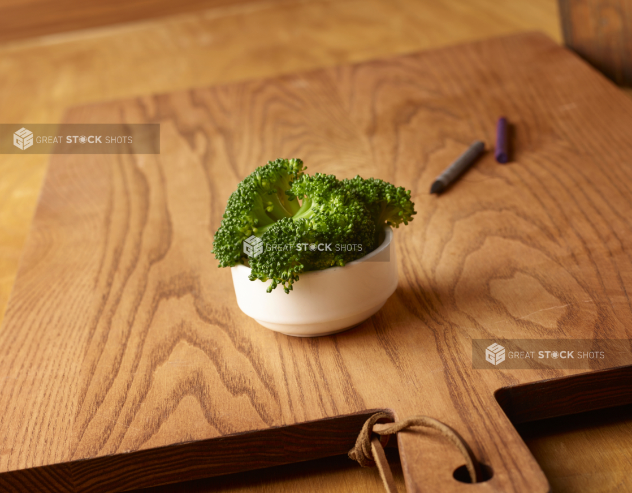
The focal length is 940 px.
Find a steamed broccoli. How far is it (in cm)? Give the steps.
Pixel: (306, 220)
Edge pixels: (215, 235), (412, 203)
Apparent span = sqrt((412 - 215)**2 + (235 - 203)**2) = 200 px
Actual span ~ 12.0 cm
Depth = focal length * actual span / apparent span = 940 * 12.0 / 200 = 56.4 cm
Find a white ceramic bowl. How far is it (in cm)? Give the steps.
Pixel: (321, 295)
Edge pixels: (243, 311), (396, 278)
Apparent span = sqrt((396 - 243)**2 + (311 - 278)**2) = 157 px
Actual span ~ 9.4 cm
Depth = focal length * actual span / apparent span = 940 * 9.4 / 157 = 56.3 cm
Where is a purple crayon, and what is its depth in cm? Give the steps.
Pixel: (502, 141)
Edge pixels: (501, 116), (502, 163)
Apparent span = sqrt((502 - 501)**2 + (163 - 116)**2) = 47 px
Actual span ~ 3.9 cm
Depth = focal length * actual span / apparent span = 940 * 3.9 / 47 = 78.0 cm
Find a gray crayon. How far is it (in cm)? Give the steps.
Pixel: (457, 167)
Edge pixels: (431, 193), (483, 143)
Apparent span = sqrt((483 - 431)**2 + (193 - 143)**2) = 72 px
Actual span ~ 5.9 cm
Depth = focal length * actual span / apparent span = 940 * 5.9 / 72 = 77.0 cm
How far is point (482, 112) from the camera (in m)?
0.882
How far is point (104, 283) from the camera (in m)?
0.677
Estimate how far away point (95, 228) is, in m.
0.763
